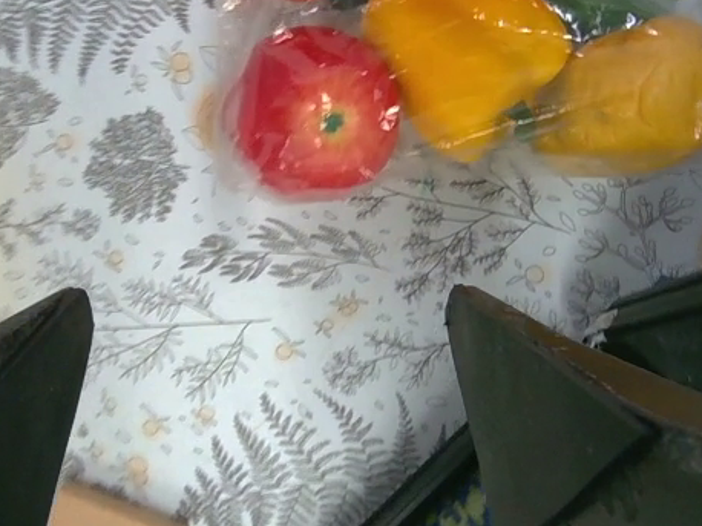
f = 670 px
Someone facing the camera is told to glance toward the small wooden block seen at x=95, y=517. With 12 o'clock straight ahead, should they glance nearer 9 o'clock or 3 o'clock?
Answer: 3 o'clock
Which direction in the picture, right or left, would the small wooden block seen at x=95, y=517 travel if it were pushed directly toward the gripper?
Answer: Right
